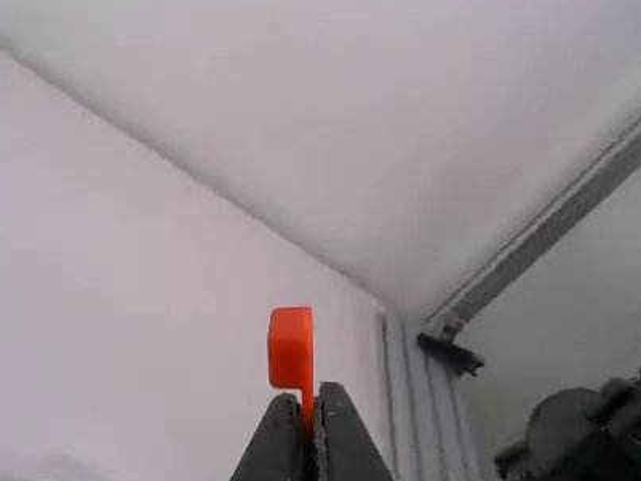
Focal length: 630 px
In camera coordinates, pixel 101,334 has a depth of 61.1 centimetres.
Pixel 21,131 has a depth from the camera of 75.6 centimetres.
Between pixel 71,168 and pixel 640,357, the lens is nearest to pixel 71,168.
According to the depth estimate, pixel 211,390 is 65.4 centimetres from the camera.
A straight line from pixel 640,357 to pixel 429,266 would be 38.3 centimetres long.
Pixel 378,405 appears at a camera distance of 82.1 centimetres.
